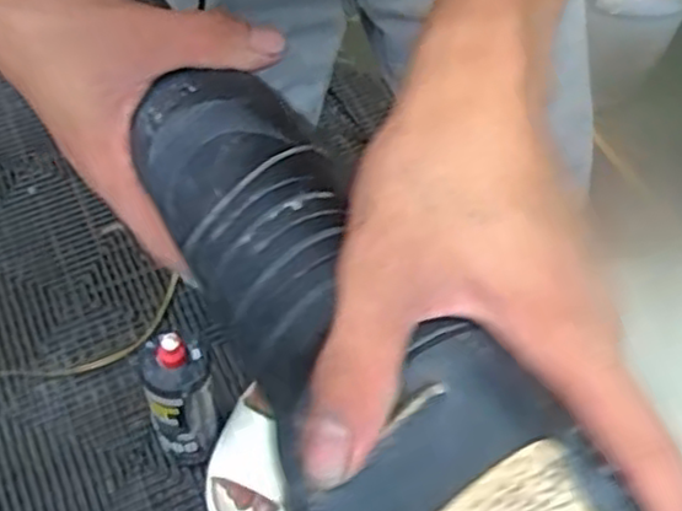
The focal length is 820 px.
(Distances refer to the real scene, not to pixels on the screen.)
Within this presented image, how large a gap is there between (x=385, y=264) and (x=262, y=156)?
0.281 feet

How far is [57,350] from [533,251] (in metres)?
1.10

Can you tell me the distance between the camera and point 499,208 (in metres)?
0.23

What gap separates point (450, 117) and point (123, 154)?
0.497 ft

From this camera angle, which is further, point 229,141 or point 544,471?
point 229,141

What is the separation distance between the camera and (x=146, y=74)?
0.33 metres

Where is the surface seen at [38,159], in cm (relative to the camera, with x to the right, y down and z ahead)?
(-50.8, -16.3, 139.3)

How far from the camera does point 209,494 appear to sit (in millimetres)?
1078

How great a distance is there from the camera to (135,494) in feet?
3.61

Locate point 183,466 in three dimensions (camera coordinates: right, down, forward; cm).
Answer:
(-20.8, 27.8, 110.9)

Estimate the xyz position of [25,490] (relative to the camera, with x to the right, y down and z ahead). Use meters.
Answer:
(-0.413, 0.307, 1.104)

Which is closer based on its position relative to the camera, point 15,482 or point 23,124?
point 15,482

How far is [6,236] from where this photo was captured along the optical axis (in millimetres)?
1319

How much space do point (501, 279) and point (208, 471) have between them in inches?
36.44

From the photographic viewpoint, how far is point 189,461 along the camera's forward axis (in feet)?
3.63

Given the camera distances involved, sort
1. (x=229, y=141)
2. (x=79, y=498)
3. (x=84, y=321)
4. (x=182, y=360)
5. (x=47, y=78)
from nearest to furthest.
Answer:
(x=229, y=141) → (x=47, y=78) → (x=182, y=360) → (x=79, y=498) → (x=84, y=321)

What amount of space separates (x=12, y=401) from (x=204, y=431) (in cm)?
30.3

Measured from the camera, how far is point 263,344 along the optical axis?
26.1 centimetres

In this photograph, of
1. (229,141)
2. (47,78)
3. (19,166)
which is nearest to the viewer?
(229,141)

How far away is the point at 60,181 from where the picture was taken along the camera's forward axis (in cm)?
137.4

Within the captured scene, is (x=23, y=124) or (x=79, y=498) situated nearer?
(x=79, y=498)

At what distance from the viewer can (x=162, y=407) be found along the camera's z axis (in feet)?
3.23

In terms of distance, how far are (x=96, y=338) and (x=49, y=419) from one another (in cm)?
13.3
